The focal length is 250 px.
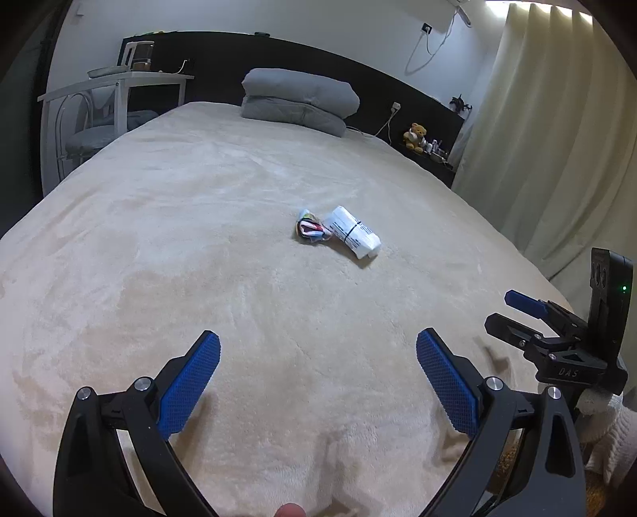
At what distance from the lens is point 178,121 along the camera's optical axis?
728 millimetres

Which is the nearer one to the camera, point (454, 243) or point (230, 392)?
point (230, 392)

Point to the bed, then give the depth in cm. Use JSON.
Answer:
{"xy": [159, 239], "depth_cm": 23.8}

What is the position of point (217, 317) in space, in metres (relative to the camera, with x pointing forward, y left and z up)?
(0.189, 0.086, -0.043)

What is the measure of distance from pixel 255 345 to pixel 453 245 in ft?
1.54

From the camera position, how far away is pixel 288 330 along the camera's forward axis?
20.9cm

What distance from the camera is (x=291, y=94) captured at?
1.11m

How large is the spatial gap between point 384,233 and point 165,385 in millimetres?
389

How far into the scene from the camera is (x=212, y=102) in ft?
4.42

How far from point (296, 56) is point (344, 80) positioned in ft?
1.34

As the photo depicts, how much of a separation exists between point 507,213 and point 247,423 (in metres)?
1.90

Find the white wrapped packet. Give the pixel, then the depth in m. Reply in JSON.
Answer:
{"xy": [355, 232], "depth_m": 0.319}

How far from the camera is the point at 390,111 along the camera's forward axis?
5.508ft

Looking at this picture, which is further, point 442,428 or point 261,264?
point 261,264

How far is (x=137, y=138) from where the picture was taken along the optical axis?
0.50 meters

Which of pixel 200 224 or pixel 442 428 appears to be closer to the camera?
pixel 442 428

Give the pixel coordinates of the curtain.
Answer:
[557, 139]

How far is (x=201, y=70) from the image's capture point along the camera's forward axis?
3.811 ft

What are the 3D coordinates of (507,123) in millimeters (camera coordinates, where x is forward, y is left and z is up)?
(1232, -1437, 1094)

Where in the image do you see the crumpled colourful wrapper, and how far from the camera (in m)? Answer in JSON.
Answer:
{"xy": [311, 231], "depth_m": 0.318}

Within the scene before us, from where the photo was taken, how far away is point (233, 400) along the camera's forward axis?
14.2 centimetres
